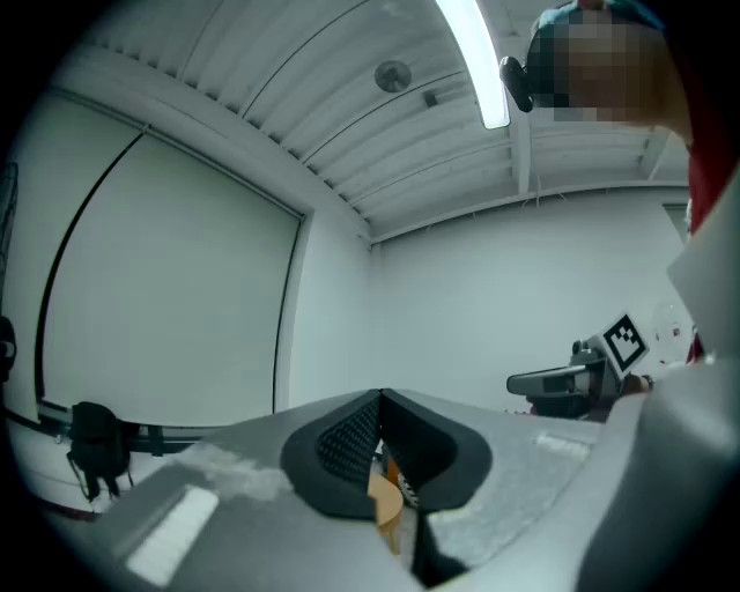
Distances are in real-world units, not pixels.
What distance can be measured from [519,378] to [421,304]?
66.48 inches

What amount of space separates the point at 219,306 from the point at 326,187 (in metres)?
1.526

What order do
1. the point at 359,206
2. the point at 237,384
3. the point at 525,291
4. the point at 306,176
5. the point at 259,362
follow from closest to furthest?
the point at 237,384
the point at 259,362
the point at 525,291
the point at 306,176
the point at 359,206

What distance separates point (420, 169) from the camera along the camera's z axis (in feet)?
4.756

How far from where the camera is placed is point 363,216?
6.894 ft

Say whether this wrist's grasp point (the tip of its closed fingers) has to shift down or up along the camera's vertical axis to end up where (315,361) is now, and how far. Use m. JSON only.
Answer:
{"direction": "down", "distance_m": 0.469}

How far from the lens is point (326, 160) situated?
1.390 metres

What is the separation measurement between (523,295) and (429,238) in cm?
119.7

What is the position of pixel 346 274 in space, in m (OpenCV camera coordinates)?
(-0.283, -0.259, 1.867)

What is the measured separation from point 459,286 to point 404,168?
51.45 inches

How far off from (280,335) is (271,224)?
1006 millimetres

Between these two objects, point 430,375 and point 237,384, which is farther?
point 430,375

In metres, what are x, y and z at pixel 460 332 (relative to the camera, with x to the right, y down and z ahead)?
(0.848, 0.327, 1.557)

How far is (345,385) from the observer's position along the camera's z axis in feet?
5.135

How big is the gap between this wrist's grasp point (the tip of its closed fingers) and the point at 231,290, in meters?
1.421

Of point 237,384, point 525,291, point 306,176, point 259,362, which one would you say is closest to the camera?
point 237,384

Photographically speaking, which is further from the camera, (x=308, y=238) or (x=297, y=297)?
(x=308, y=238)

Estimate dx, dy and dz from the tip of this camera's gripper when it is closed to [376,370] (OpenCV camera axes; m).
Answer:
(0.038, 0.778, 1.809)

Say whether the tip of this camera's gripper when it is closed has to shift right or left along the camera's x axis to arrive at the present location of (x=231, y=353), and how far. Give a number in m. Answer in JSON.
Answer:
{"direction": "left", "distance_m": 0.998}

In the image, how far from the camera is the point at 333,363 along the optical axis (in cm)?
151.3

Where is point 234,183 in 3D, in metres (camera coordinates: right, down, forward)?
(-1.192, -0.996, 1.108)

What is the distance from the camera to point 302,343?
129.9 cm

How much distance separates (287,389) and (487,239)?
91.13 inches

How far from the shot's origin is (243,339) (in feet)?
3.593

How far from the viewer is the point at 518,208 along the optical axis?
1.476m

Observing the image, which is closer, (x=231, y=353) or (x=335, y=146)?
(x=231, y=353)

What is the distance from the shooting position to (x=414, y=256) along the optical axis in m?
2.046
